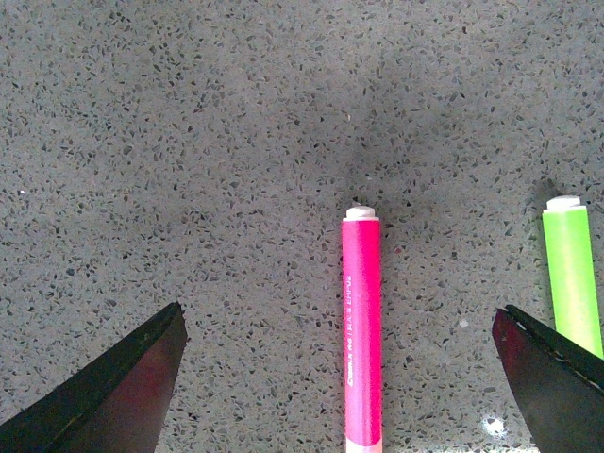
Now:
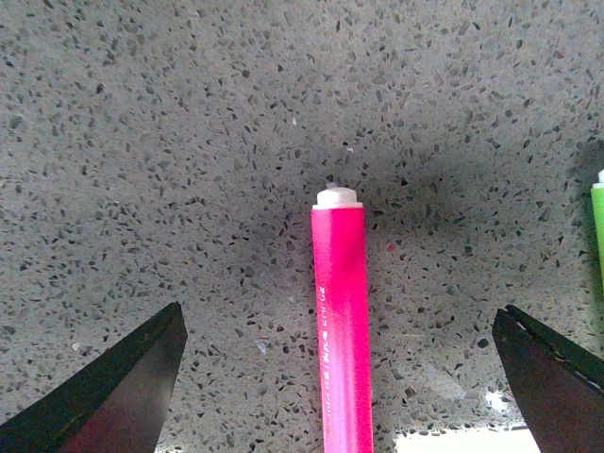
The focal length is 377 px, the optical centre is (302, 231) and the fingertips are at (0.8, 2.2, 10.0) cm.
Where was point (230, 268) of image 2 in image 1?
[280, 262]
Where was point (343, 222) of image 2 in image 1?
[364, 230]
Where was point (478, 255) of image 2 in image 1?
[461, 258]
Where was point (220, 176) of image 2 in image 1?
[275, 194]
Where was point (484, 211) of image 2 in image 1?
[466, 227]
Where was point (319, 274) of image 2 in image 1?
[346, 268]
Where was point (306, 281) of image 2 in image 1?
[335, 273]
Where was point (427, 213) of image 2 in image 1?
[425, 227]
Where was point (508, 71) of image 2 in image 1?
[484, 127]
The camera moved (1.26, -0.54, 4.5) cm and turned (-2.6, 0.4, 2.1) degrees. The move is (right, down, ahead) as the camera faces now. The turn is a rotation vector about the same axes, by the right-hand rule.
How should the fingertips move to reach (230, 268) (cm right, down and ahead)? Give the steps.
Same point in image 1: (280, 262)
Lens distortion: small
With the camera's turn undone = (280, 262) rotated by (2.6, -0.4, -2.1) degrees = (278, 246)
Disparity in x = 278 - 230 = 48 px
Pixels from centre = 278 - 302 = -24 px
Depth = (focal length × move right - pixels from centre × move ahead) / disparity = (377 × 1.26 - (-24) × 4.5) / 48 = (475.02 - (-108)) / 48 = 583.02 / 48 = 12.1 cm
Right of the camera = (x - centre x) × depth / focal length = (230 - 302) × 12.1 / 377 = -2.3 cm
Down from the camera = (y - centre y) × depth / focal length = (268 - 231) × 12.1 / 377 = 1.2 cm
Offset = (right, down, depth) - fingertips = (-2.3, 1.2, 12.1) - (0.8, 2.2, 10.0) = (-3.1, -1.0, 2.1) cm
Is that point where the fingertips would close? no
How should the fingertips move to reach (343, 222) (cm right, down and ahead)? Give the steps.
Same point in image 1: (364, 230)
Lens distortion: small
With the camera's turn undone = (364, 230) rotated by (2.6, -0.4, -2.1) degrees = (361, 211)
Disparity in x = 361 - 343 = 18 px
Pixels from centre = 361 - 302 = 59 px
Depth = (focal length × move right - pixels from centre × move ahead) / disparity = (377 × 1.26 - 59 × 4.5) / 18 = (475.02 - 265.5) / 18 = 209.52 / 18 = 11.6 cm
Right of the camera = (x - centre x) × depth / focal length = (343 - 302) × 11.6 / 377 = 1.3 cm
Down from the camera = (y - centre y) × depth / focal length = (222 - 231) × 11.6 / 377 = -0.3 cm
Offset = (right, down, depth) - fingertips = (1.3, -0.3, 11.6) - (0.8, 2.2, 10.0) = (0.5, -2.5, 1.6) cm
Is that point where the fingertips would close? no
